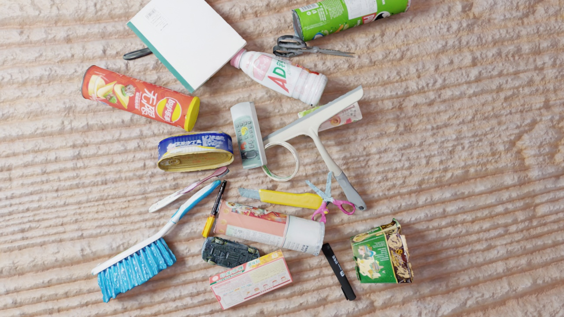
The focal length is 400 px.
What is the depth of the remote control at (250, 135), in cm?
82.3
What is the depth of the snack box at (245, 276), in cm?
82.0
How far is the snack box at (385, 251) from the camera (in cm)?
82.3
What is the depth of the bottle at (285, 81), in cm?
81.9
